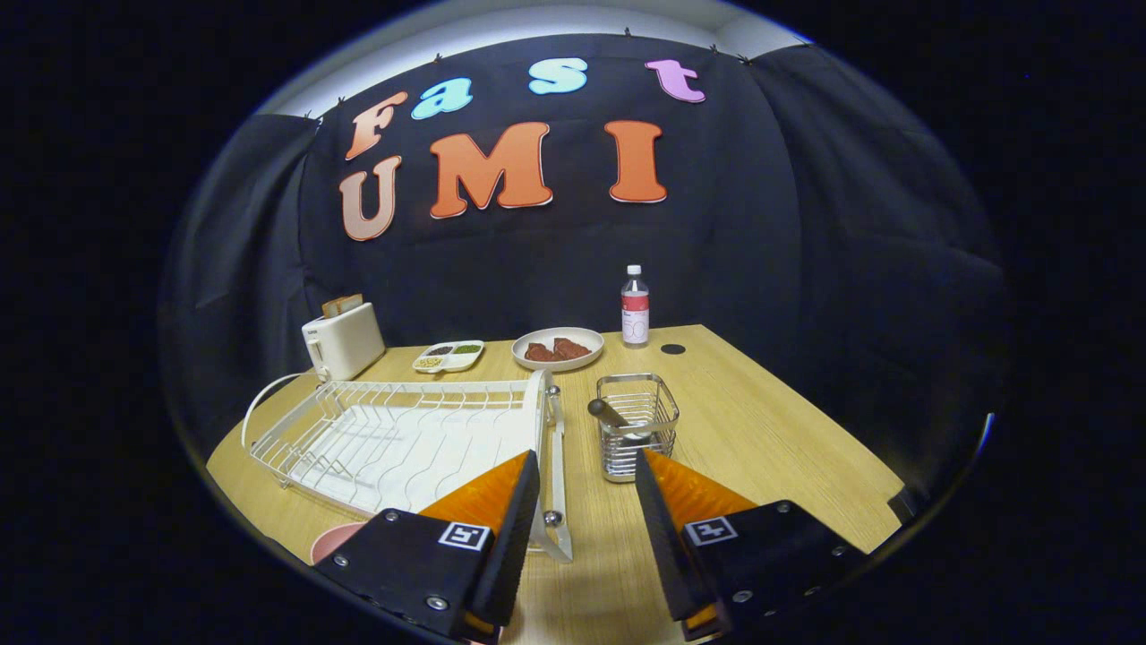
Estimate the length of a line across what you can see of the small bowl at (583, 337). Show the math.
Physical span ≈ 19.1 cm
Edges: (511, 349), (602, 349)
Span in pixels = 602 − 511 = 91 px
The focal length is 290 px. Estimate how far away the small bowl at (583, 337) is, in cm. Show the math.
Depth = focal length × physical span / span in pixels = 290 × 19.1 / 91 = 60.9 cm
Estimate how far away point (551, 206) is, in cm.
66.5
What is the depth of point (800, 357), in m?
0.770
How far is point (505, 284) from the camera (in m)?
0.735
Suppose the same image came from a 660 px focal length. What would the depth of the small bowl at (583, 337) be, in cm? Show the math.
Depth = focal length × physical span / span in pixels = 660 × 19.1 / 91 = 138.5 cm
